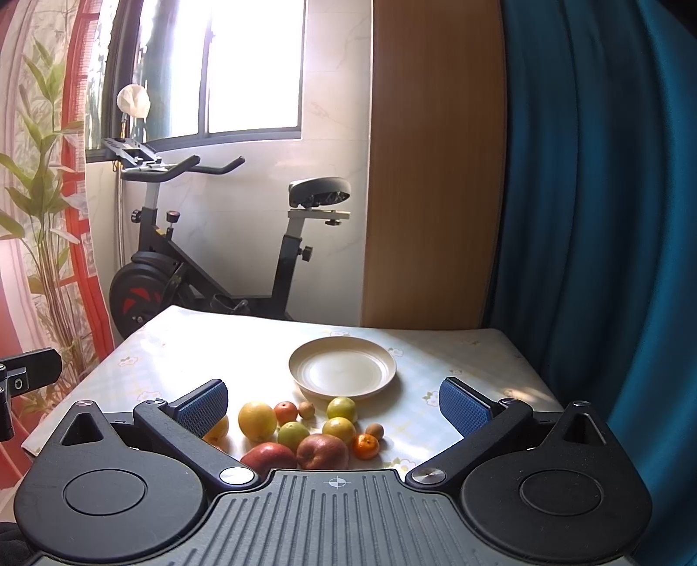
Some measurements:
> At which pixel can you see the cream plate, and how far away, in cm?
(x=343, y=368), 60.9 centimetres
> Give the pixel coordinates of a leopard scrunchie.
I can't see the leopard scrunchie here.
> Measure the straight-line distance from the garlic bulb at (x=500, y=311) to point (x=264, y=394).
This image doesn't seem to have a garlic bulb in it.
